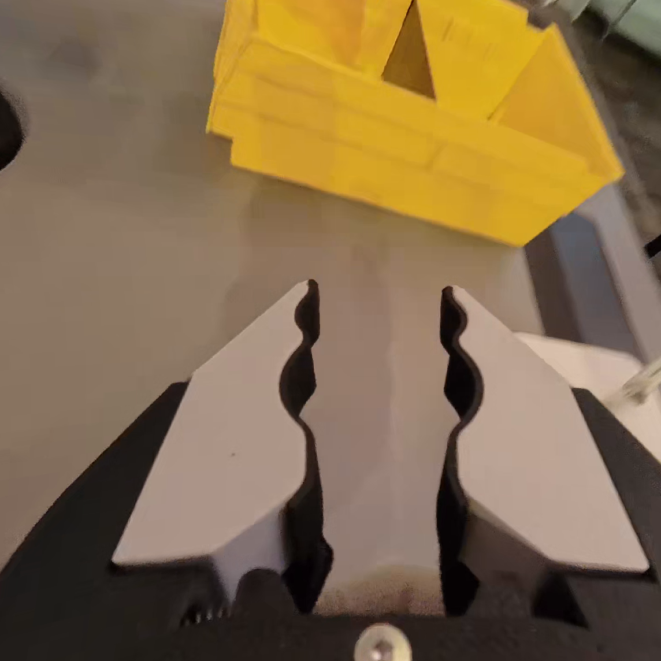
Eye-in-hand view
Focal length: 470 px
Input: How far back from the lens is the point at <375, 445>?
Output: 10.8 in.
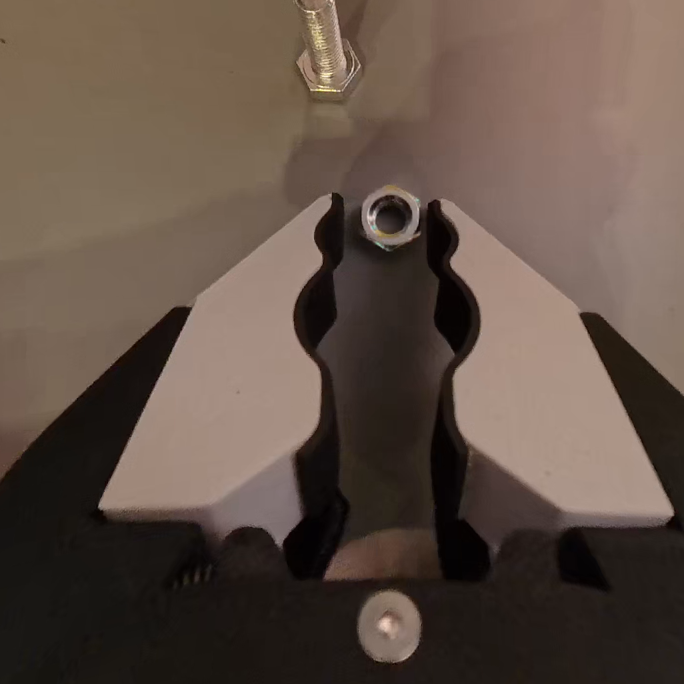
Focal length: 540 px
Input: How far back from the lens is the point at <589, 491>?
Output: 2.6 in.
